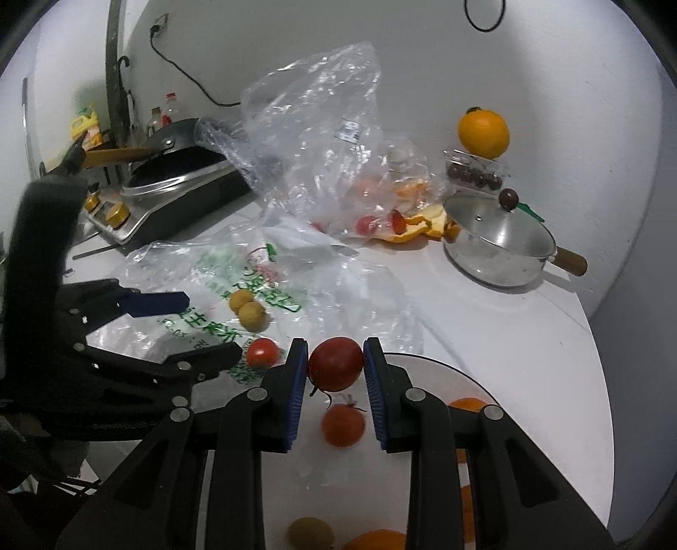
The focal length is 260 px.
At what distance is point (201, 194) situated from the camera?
36.8 cm

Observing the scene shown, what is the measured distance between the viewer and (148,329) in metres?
0.222

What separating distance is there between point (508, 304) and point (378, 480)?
0.242 meters

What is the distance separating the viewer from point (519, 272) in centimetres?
24.6

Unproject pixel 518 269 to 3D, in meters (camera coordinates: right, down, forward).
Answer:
(0.209, -0.008, 0.244)

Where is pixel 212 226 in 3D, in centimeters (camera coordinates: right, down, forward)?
(-20.4, -8.4, 39.7)

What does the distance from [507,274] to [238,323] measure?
298 mm

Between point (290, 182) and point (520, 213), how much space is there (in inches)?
12.66

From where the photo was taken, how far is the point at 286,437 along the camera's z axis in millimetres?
67

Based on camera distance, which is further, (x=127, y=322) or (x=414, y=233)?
(x=414, y=233)

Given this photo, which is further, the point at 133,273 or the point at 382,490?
the point at 133,273

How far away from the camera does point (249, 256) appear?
287 mm

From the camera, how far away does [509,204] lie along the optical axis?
0.857 ft

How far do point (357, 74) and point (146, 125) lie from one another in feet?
3.184

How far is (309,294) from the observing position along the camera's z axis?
0.256m

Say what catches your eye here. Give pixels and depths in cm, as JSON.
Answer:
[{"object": "white plate", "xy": [337, 486], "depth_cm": 12.5}, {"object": "white worktop", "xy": [499, 321], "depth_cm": 23.9}]

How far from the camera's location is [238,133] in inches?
16.90

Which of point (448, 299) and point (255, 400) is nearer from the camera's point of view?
point (255, 400)
